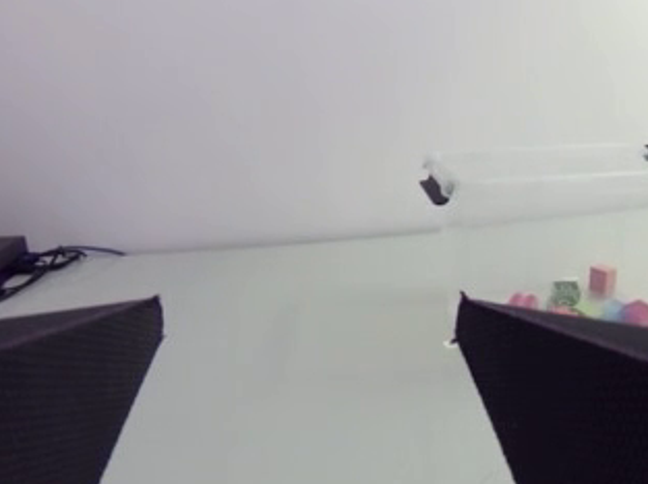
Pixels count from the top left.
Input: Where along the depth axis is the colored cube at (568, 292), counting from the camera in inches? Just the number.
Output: 14.4
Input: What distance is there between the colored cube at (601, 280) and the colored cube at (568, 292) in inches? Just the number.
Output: 1.4
